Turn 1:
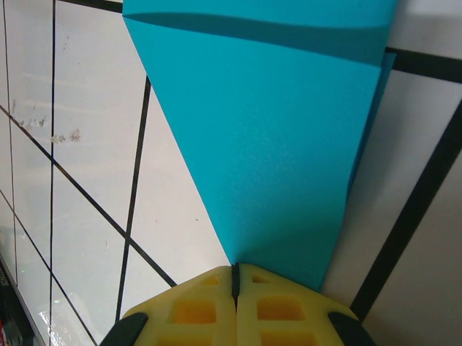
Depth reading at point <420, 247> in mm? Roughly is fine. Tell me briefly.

Somewhere near 61 mm.

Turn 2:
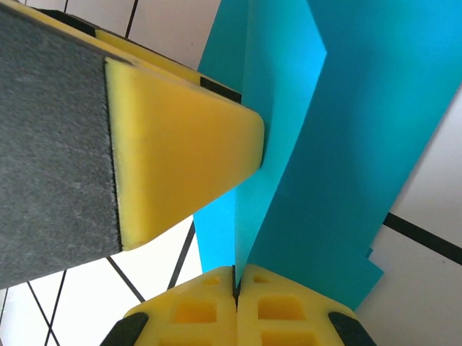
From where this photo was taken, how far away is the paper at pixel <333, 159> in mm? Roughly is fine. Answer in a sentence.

Its depth is about 90 mm.

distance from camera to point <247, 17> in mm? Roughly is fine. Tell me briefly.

About 115 mm.

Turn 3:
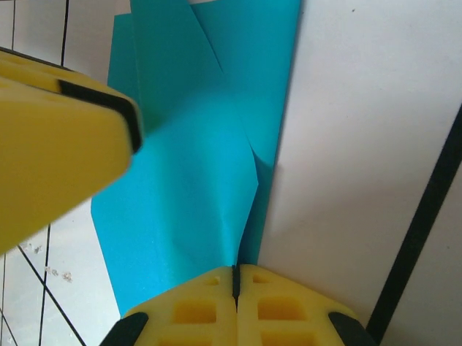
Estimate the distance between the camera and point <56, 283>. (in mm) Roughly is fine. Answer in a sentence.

It's roughly 198 mm from the lens.

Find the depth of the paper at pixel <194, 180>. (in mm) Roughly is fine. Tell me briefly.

Estimated at 102 mm.

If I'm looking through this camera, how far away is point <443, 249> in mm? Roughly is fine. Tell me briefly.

About 61 mm.

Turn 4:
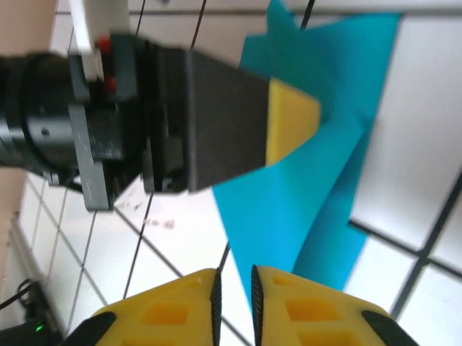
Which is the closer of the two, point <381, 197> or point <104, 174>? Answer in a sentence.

Point <104, 174> is in front.

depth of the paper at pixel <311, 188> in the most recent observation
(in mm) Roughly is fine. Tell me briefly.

Estimated at 155 mm.

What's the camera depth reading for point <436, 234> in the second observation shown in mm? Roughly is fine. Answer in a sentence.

The camera is 77 mm from point <436, 234> in the second observation shown.

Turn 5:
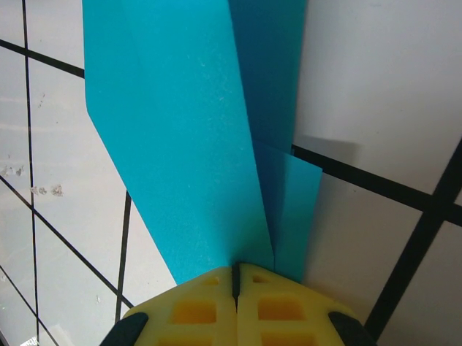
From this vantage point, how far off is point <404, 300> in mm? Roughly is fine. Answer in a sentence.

I'd estimate 66 mm.

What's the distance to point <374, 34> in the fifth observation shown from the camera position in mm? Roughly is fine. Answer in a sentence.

It's about 61 mm away.

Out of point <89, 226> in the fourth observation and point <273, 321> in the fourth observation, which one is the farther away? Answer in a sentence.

The farther one is point <89, 226> in the fourth observation.

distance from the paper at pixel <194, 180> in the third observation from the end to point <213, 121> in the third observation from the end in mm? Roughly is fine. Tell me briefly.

Around 22 mm.

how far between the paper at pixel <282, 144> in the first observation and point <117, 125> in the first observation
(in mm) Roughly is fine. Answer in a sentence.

They're about 90 mm apart.

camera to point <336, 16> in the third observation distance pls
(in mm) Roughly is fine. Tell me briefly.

73 mm or so.

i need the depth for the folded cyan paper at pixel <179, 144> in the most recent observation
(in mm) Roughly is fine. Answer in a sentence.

The depth is 87 mm.

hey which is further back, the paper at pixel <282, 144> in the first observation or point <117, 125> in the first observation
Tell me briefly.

Point <117, 125> in the first observation.

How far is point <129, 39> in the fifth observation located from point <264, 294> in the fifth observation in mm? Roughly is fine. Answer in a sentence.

It comes to 88 mm.

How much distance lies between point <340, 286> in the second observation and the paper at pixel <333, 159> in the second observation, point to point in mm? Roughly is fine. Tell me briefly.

Looks like 39 mm.

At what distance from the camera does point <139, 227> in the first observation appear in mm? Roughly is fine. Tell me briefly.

About 133 mm from the camera.

